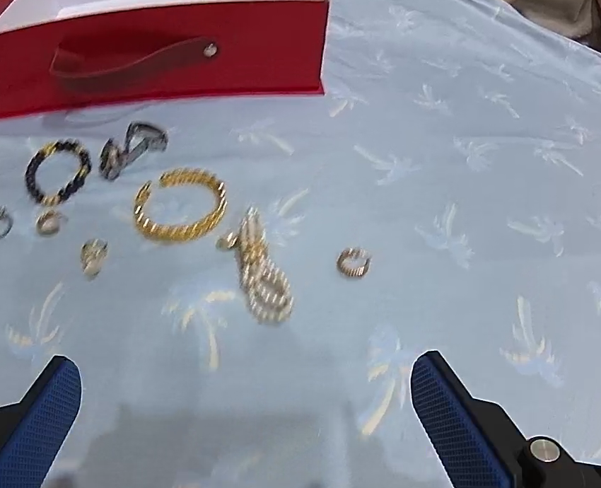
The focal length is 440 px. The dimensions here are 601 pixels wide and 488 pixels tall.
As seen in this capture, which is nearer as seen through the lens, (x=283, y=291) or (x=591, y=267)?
(x=283, y=291)

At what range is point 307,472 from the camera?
16.8cm

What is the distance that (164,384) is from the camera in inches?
7.46

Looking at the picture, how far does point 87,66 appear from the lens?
1.038ft

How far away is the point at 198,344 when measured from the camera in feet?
0.675

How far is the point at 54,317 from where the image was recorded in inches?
8.12

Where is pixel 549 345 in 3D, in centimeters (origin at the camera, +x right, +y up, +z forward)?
(14.4, -5.7, 21.8)

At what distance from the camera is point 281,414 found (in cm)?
18.5

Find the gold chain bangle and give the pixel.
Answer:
(182, 206)

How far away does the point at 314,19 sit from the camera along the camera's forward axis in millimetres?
316

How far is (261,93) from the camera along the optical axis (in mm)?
369

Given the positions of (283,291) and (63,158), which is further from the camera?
(63,158)

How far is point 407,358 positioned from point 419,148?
18.6 cm

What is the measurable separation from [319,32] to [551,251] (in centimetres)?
24.2

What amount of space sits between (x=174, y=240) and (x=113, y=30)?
19.0cm

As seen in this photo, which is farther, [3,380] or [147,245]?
[147,245]

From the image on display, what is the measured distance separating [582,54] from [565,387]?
53.3 centimetres

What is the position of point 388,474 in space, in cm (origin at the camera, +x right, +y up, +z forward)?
(4.1, -9.9, 16.9)
